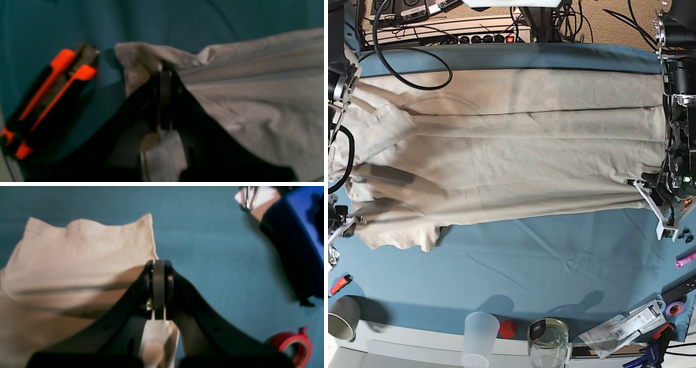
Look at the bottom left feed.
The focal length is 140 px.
Check whether the distance from the camera to the spot at pixel x=68, y=277 exceeds 0.07 m. Write 1 for yes and 0 for no. Answer: 1
Check whether the distance from the camera to the spot at pixel x=33, y=319 exceeds 0.4 m. Write 1 for yes and 0 for no. Answer: 0
Check whether the distance from the camera to the desk at pixel x=202, y=224 exceeds 0.1 m. Write 1 for yes and 0 for no. Answer: 1
Check whether the distance from the camera to the spot at pixel x=9, y=232 exceeds 0.4 m. Write 1 for yes and 0 for no. Answer: 0
Check whether the distance from the camera to the spot at pixel x=31, y=289 exceeds 0.37 m. Write 1 for yes and 0 for no. Answer: 0
